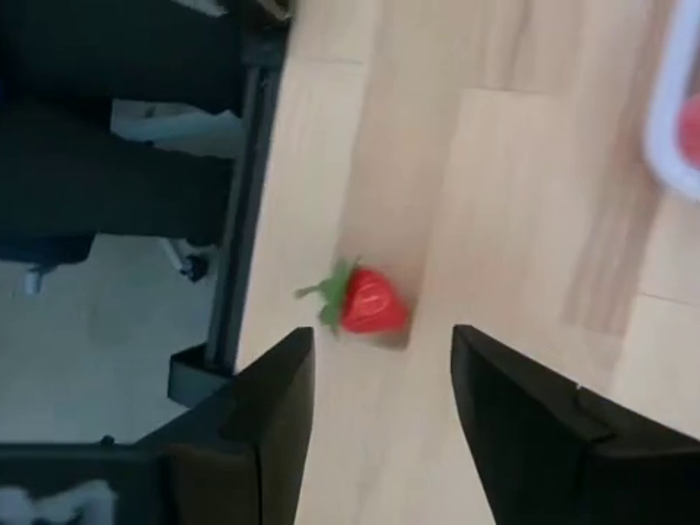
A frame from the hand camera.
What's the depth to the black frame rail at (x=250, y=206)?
It's roughly 256mm from the lens.
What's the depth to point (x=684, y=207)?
It's roughly 203mm from the lens.
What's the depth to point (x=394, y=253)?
It's roughly 237mm from the lens.
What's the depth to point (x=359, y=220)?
It's roughly 240mm from the lens.
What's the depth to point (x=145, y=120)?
It's roughly 1068mm from the lens.
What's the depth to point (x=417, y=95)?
It's roughly 228mm from the lens.
